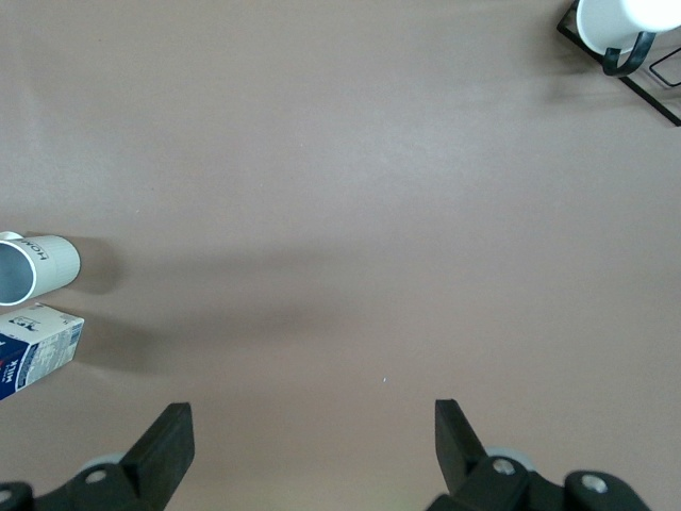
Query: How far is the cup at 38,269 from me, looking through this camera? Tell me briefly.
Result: 52.5 centimeters, roughly.
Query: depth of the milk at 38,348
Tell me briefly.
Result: Somewhere near 53.8 centimeters.
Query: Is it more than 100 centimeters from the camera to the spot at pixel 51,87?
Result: nope
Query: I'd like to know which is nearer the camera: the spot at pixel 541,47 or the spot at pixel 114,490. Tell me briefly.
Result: The closer one is the spot at pixel 114,490.
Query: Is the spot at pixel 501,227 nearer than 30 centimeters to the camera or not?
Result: nope
